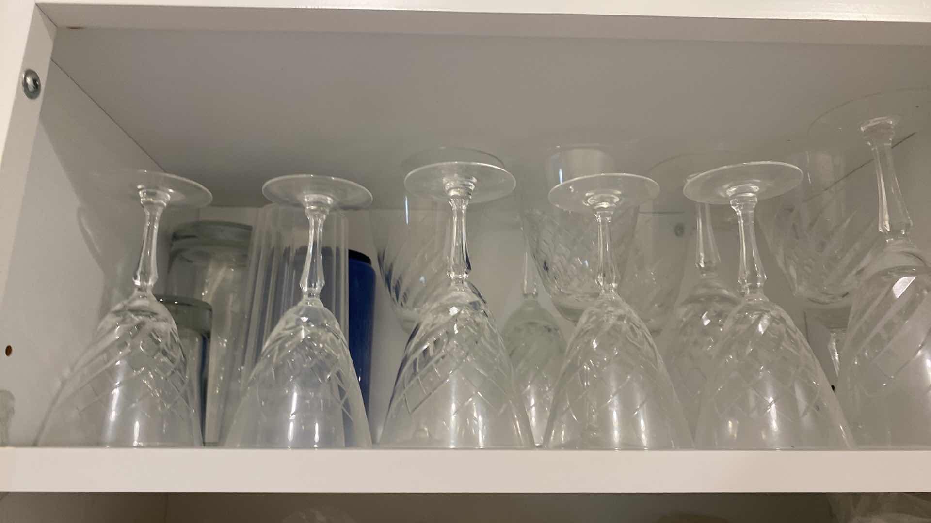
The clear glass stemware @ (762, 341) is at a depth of 48.5 centimeters.
